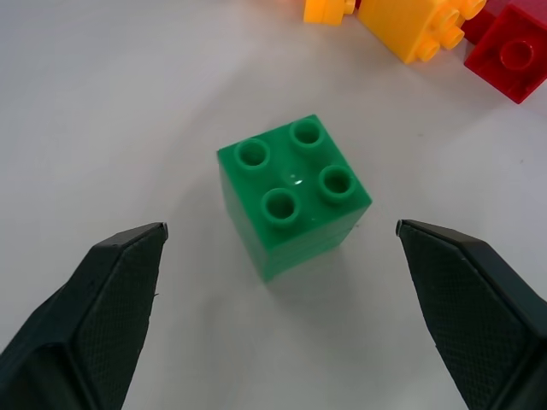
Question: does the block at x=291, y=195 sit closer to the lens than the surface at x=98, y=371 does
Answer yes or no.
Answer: no

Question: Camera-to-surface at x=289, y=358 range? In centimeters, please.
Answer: 10.8

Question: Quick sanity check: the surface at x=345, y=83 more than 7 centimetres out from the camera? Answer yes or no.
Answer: yes

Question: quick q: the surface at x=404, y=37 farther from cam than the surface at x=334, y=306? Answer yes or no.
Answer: yes

